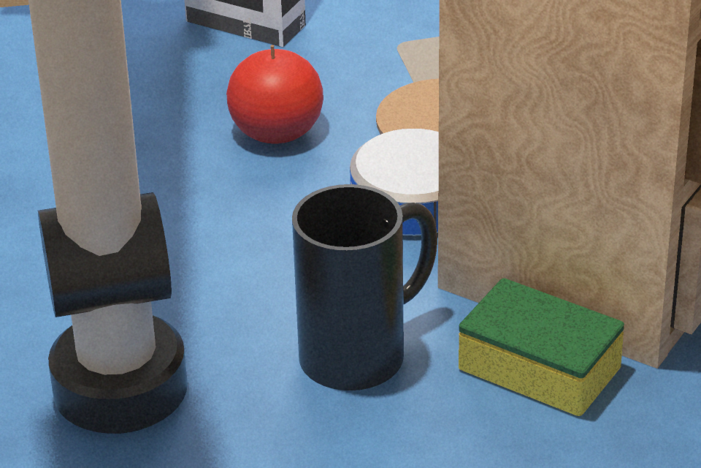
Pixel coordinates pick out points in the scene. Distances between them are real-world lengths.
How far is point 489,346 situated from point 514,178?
4.04 inches

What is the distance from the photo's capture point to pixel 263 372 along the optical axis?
1240 millimetres

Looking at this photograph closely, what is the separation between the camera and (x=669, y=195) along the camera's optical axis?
115.7 centimetres

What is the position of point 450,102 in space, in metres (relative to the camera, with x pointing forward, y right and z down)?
(1.211, 0.060, -0.079)

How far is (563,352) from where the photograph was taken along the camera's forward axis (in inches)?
46.97

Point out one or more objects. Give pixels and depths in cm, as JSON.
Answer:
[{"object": "mug", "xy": [355, 283], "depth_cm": 117.6}]

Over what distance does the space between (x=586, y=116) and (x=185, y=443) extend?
0.303 m

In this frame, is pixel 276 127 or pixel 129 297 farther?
pixel 276 127

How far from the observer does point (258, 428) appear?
120.0 centimetres

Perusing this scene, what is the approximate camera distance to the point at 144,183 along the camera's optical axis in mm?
1403

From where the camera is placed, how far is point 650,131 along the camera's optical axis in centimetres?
114.1

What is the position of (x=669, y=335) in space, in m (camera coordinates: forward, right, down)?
(1.237, 0.196, 0.062)

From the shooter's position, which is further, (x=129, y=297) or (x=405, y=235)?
(x=405, y=235)

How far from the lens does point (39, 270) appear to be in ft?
4.352

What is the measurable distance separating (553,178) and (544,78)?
68mm

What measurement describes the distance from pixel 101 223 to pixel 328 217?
161mm

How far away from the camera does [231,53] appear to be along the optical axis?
1536 mm
